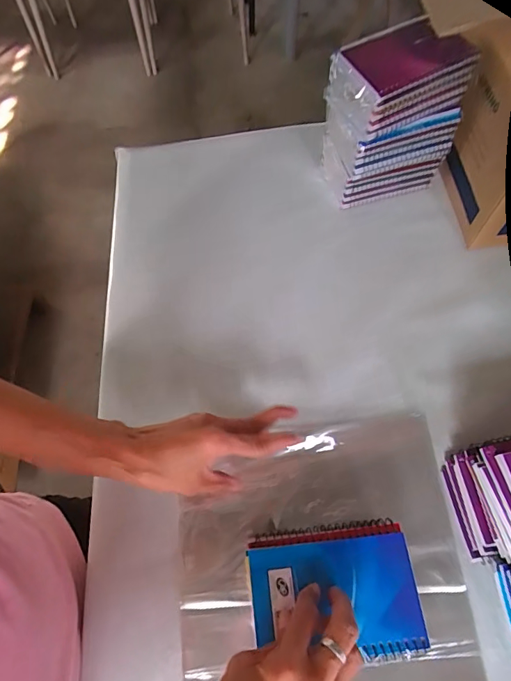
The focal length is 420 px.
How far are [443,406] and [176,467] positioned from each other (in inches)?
11.83

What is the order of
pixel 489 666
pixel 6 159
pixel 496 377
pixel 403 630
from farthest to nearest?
pixel 6 159 → pixel 496 377 → pixel 489 666 → pixel 403 630

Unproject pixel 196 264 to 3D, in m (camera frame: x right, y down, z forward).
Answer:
(-0.081, -0.103, 0.568)

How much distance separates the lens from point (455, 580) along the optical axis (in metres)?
0.381

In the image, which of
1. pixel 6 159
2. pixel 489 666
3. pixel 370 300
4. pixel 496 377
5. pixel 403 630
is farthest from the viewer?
pixel 6 159

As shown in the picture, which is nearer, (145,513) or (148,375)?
(145,513)

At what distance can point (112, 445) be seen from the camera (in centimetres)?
33.1

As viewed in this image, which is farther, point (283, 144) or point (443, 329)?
point (283, 144)

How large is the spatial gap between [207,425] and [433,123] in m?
0.454

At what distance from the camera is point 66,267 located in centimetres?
157.2

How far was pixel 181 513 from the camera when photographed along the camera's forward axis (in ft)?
1.388

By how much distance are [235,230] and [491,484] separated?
43.9 centimetres

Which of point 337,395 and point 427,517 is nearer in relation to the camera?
point 427,517

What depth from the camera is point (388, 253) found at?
0.568 meters

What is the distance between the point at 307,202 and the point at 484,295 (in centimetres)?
27.5

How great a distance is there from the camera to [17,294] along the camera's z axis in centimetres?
146.8

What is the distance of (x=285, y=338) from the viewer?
1.677ft

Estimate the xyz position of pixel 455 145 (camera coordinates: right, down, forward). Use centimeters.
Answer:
(26.4, -25.8, 54.8)

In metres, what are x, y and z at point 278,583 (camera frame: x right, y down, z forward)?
(0.018, 0.195, 0.334)

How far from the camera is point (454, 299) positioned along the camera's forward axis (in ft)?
1.729

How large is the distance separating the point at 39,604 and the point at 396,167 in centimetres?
60.2

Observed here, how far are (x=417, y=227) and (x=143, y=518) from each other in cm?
50.3

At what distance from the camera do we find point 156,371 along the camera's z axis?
19.42 inches
